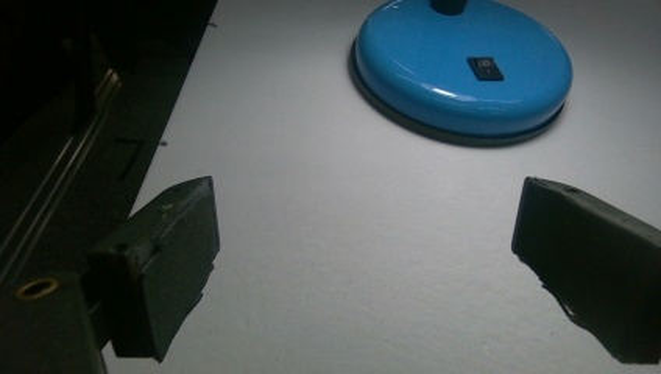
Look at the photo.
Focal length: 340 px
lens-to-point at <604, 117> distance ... 21.5 cm
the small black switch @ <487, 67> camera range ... 19.6 cm
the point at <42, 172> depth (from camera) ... 106.4 cm
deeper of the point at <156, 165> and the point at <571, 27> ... The point at <571, 27>
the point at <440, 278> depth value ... 14.5 cm
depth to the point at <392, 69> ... 19.8 cm
